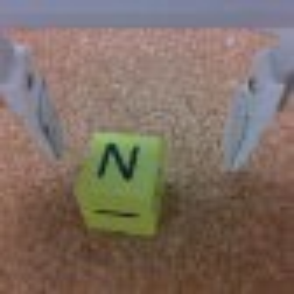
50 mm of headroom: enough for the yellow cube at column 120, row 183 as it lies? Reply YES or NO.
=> YES
